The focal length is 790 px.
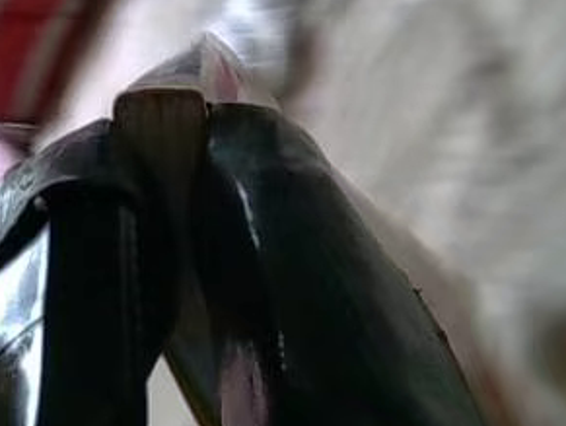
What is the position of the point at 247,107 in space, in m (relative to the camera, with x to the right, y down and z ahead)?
(-0.004, -0.012, 0.087)

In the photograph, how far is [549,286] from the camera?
0.323m

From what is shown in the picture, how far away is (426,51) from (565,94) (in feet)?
0.369

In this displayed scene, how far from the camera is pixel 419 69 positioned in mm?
446

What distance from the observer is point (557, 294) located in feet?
1.048

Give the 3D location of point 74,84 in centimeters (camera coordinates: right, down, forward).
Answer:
(-25.7, -15.6, 91.9)

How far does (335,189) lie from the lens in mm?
74

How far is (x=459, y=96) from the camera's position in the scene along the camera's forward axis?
1.341 feet

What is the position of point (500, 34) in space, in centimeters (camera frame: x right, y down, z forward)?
(10.3, -8.7, 39.3)

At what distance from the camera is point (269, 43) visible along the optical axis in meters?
0.558

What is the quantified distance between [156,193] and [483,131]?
0.323 meters

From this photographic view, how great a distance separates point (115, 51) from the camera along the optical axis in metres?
0.817

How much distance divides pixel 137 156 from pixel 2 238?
18 millimetres

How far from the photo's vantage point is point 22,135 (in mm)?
1034

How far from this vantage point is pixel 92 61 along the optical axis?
87.6cm
